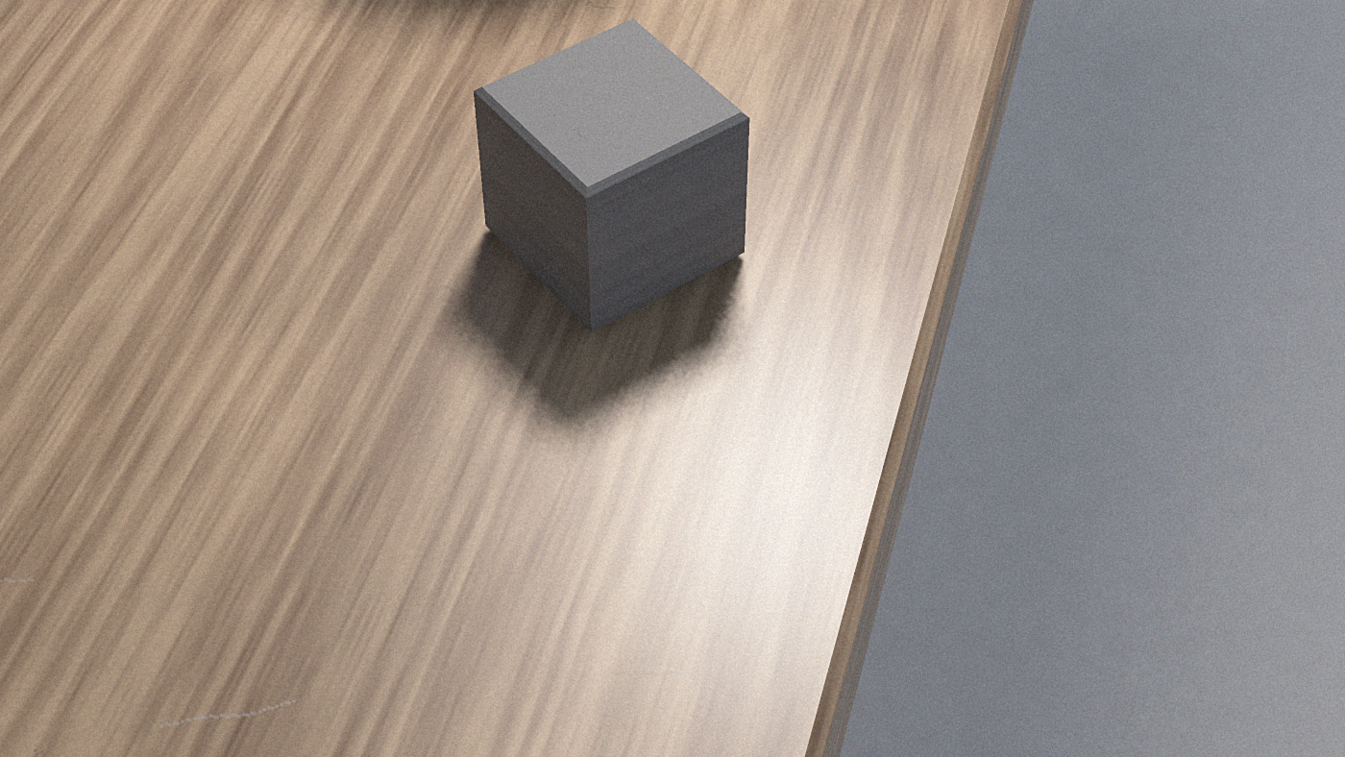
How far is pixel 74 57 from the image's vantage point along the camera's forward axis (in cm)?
32.9

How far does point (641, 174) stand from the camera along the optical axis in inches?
10.69

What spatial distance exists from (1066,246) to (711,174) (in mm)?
1144

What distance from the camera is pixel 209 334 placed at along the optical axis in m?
0.287

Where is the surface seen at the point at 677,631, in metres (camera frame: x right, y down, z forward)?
(0.001, 0.032, 0.253)

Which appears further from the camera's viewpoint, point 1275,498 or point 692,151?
point 1275,498

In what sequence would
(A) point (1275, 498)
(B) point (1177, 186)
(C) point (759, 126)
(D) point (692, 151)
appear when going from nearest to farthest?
(D) point (692, 151) < (C) point (759, 126) < (A) point (1275, 498) < (B) point (1177, 186)

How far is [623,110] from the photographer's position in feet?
0.912

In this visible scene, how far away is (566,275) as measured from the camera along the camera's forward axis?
0.284 metres

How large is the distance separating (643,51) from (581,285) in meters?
0.035

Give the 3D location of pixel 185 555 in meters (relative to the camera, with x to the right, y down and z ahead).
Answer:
(-0.063, 0.023, 0.261)

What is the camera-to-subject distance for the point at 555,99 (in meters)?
0.280

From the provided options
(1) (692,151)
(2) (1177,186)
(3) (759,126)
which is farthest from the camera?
(2) (1177,186)

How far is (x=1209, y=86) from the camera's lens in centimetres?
150.7

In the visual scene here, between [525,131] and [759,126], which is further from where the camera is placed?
[759,126]

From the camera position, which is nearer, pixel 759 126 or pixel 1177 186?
pixel 759 126

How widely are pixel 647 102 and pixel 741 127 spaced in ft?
0.044

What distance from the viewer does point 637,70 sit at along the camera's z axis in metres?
0.284

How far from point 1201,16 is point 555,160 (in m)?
1.383

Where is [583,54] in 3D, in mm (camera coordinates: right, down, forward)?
(-13, -46, 286)

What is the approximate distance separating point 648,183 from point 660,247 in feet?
0.044

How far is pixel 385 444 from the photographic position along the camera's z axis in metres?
0.274

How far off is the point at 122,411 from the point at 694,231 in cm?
8.3
